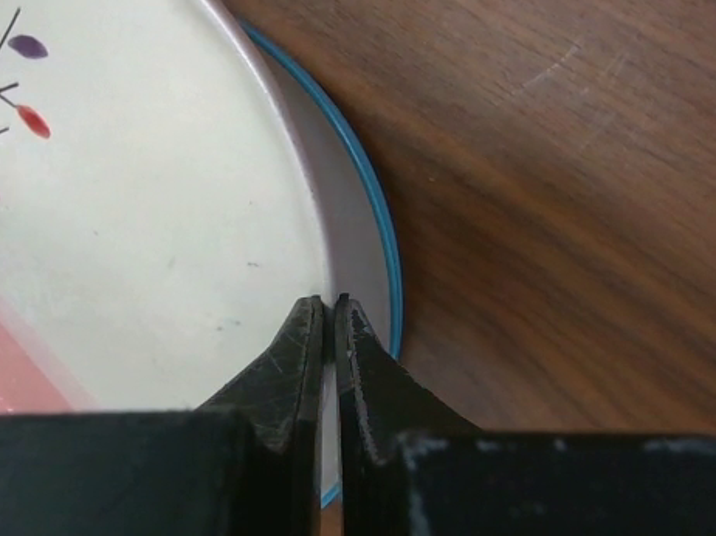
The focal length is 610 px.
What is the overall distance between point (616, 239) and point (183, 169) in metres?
0.14

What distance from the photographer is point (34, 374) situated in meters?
0.21

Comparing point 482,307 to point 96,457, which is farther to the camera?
point 482,307

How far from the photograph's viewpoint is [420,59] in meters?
0.21

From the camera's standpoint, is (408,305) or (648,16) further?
(408,305)

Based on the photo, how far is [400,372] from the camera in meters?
0.10

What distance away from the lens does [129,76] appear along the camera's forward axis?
0.15m

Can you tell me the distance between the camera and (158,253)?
0.558 feet

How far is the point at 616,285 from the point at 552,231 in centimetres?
2.8

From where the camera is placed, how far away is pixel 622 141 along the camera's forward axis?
0.656 ft

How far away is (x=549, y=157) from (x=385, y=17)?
0.07 metres

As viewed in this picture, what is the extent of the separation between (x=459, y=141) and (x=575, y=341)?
81mm

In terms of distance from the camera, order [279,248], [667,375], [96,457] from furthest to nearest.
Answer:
1. [667,375]
2. [279,248]
3. [96,457]

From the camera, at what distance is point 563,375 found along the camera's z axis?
0.22 m

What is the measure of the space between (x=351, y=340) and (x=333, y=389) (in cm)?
2.8

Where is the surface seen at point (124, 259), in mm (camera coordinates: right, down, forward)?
(-69, -3, 178)

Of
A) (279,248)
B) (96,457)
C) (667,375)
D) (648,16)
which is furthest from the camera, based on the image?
(667,375)

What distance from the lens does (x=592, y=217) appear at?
20.8 cm

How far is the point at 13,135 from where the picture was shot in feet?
0.58

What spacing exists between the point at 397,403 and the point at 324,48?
0.17 meters

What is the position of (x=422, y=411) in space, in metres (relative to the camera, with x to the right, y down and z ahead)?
(0.009, 0.019, 0.083)

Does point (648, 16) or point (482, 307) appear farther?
point (482, 307)

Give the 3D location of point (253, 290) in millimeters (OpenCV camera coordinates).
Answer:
(-27, 6, 159)
